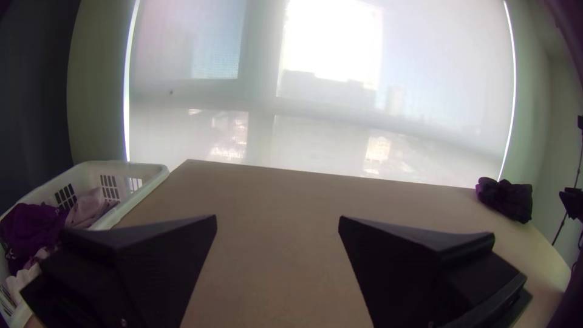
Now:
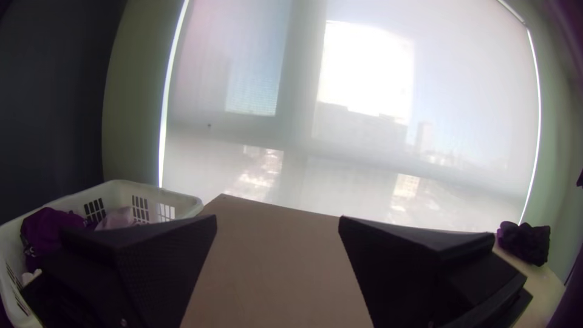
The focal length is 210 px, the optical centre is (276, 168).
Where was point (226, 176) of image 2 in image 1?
[192, 140]
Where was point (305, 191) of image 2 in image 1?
[274, 151]
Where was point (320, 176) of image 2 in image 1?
[288, 134]
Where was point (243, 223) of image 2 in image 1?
[211, 186]
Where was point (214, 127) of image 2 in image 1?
[176, 95]
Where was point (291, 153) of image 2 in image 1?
[256, 114]
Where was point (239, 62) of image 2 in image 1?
[200, 27]
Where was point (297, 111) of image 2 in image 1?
[260, 70]
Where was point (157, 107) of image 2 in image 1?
[119, 82]
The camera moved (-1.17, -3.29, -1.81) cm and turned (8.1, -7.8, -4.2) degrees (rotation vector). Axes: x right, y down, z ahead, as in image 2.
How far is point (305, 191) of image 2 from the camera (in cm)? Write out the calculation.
Same point in image 1: (274, 151)
Lens distortion: small
Without the rotation = (274, 151) rotated by (-8.1, 7.8, 4.2) degrees = (303, 182)
Parallax in y = 182 − 191 = -9 px, too small to triangulate
Estimated depth ≈ 69.4 cm
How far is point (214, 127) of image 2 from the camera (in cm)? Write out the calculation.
Same point in image 1: (176, 95)
Lens distortion: too large to triangulate
Estimated depth ≈ 72.3 cm
